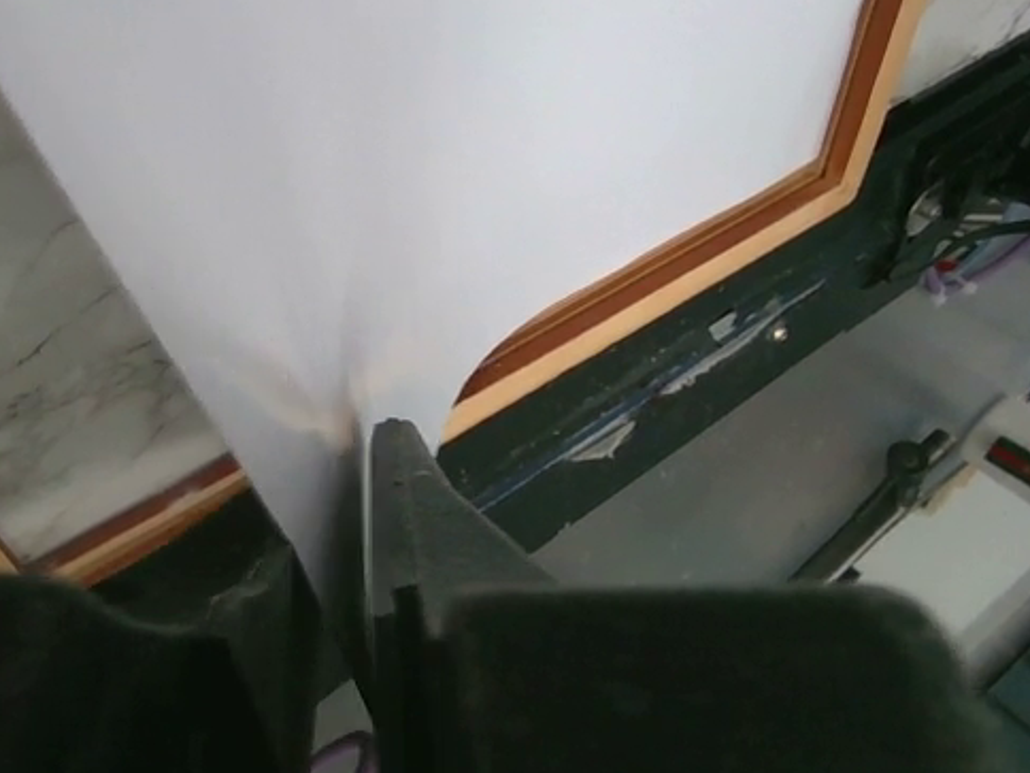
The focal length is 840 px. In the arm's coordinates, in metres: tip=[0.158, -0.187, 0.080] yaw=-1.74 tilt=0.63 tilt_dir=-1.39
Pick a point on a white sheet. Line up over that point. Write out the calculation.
White sheet: at (369, 79)
Going straight down, the gripper lands at: (202, 265)
Offset right in the image ≈ 0.044 m
Offset up in the image ≈ 0.036 m
Image right, in the arm's axes = (cos(yaw), sin(yaw)) = (cos(-1.74), sin(-1.74)) = (-0.168, -0.986)
Image up, in the arm's axes = (-sin(yaw), cos(yaw)) = (0.986, -0.168)
Move = offset right × image right + offset up × image up = 0.044 × (-0.168, -0.986) + 0.036 × (0.986, -0.168) = (0.028, -0.049) m
Target = tip + move = (0.158, -0.187) + (0.028, -0.049) = (0.186, -0.236) m
Length of the move = √(0.028² + (-0.049)²) = 0.056 m
Already lined up (within 0.02 m)? 0.056 ≥ 0.02, so no
